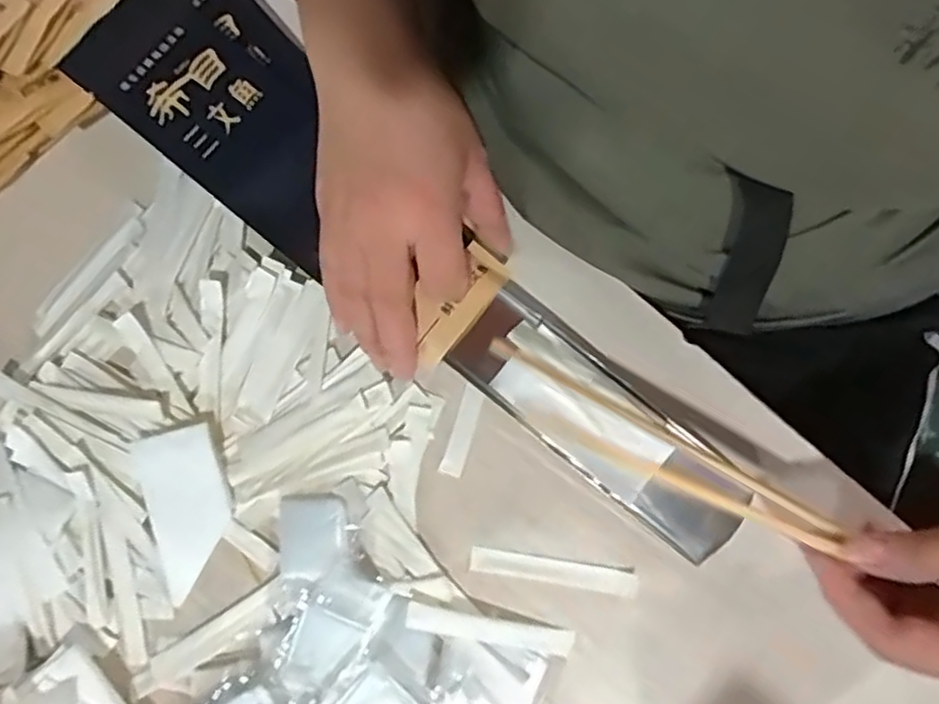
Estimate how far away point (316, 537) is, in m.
0.38
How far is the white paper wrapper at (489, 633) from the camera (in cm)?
36.5
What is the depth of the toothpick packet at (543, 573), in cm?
37.7
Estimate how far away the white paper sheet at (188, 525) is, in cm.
38.4
